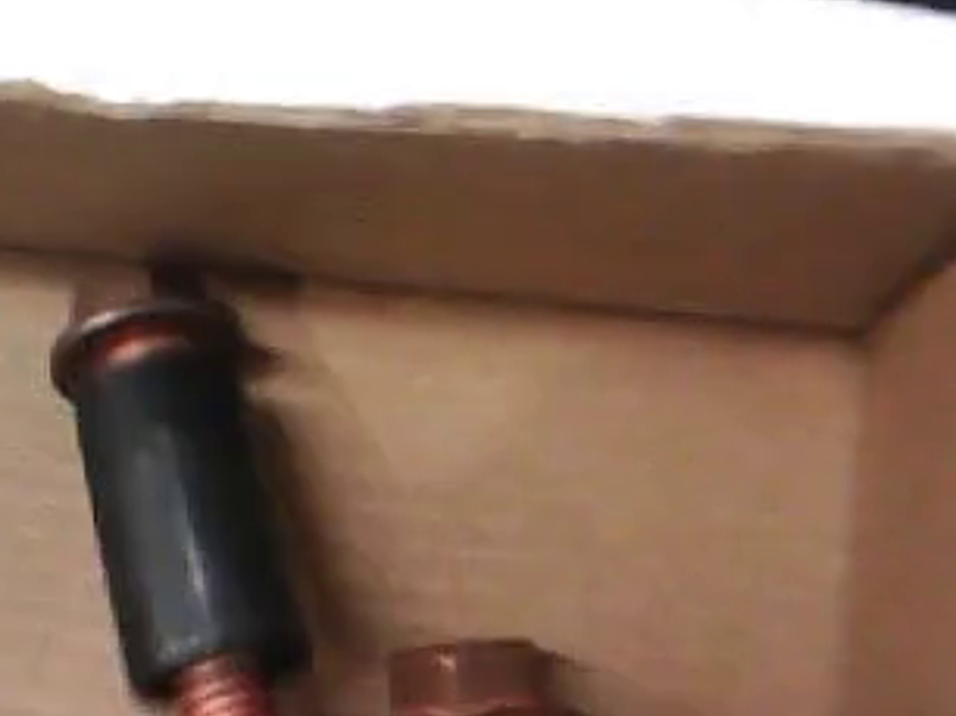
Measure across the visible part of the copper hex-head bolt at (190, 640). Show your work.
Real size: about 1.7 cm
Opposite edges: (123, 658), (302, 613)
Size in pixels = sqrt((302 - 123)^2 + (658 - 613)^2) = 185 px
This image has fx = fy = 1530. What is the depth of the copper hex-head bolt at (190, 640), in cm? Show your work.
Distance from the camera = focal length * real size / size in pixels = 1530 * 1.7 / 185 = 14.1 cm
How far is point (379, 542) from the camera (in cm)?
16.6
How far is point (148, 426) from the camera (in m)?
0.15
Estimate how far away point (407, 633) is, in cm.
16.4
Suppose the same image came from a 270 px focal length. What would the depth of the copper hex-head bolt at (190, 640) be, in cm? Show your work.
Distance from the camera = focal length * real size / size in pixels = 270 * 1.7 / 185 = 2.5 cm
